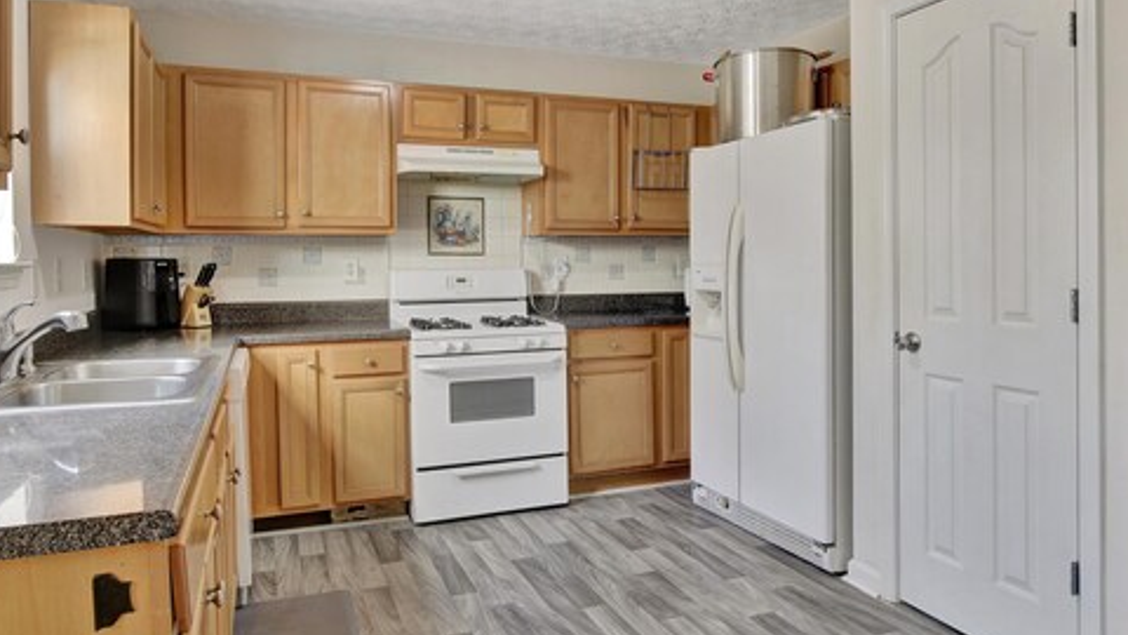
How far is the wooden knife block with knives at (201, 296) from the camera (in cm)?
331.8
